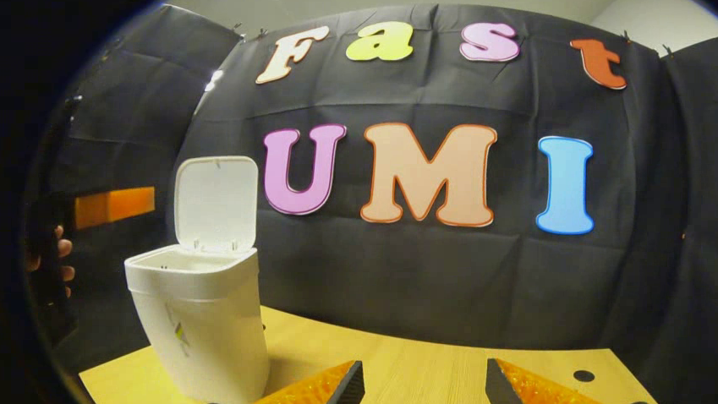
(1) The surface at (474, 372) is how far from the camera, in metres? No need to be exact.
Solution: In camera coordinates, the surface at (474, 372) has a depth of 0.45 meters.
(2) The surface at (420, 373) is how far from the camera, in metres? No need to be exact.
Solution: In camera coordinates, the surface at (420, 373) has a depth of 0.47 meters.
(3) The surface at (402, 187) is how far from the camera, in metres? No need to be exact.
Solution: In camera coordinates, the surface at (402, 187) has a depth of 0.74 meters.
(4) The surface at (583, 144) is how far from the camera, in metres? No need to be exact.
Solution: In camera coordinates, the surface at (583, 144) has a depth of 0.55 meters.
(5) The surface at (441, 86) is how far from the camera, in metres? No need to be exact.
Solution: In camera coordinates, the surface at (441, 86) has a depth of 0.73 meters.
